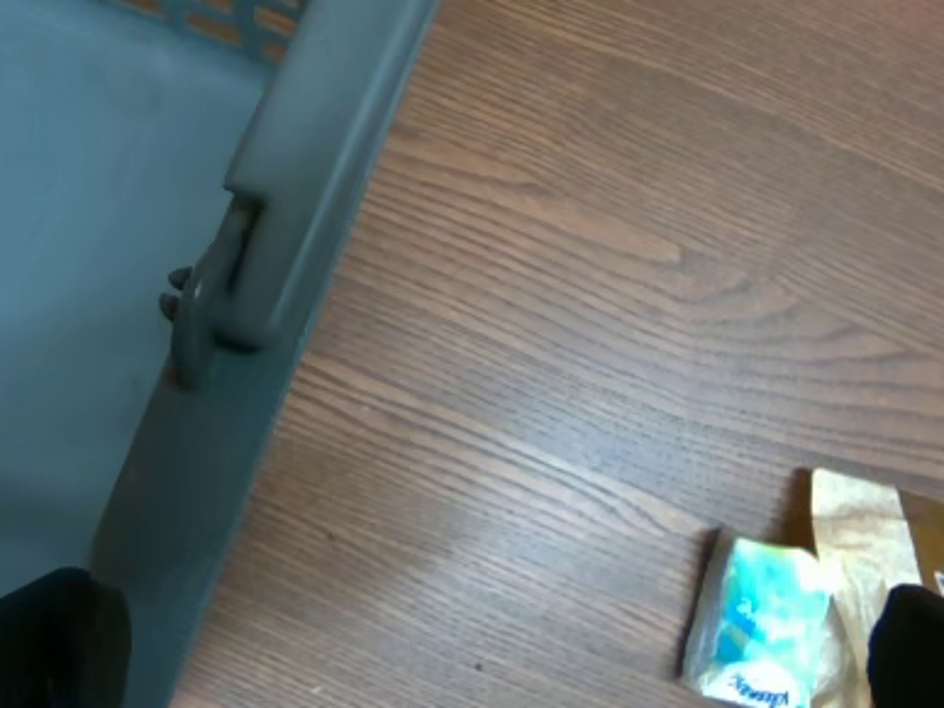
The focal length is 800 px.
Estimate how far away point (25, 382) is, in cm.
35.9
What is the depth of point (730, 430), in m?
0.395
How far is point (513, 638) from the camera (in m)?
0.370
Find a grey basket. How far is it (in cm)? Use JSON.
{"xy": [8, 67], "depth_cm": 37.7}
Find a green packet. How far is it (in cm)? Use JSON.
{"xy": [757, 638], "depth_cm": 34.9}
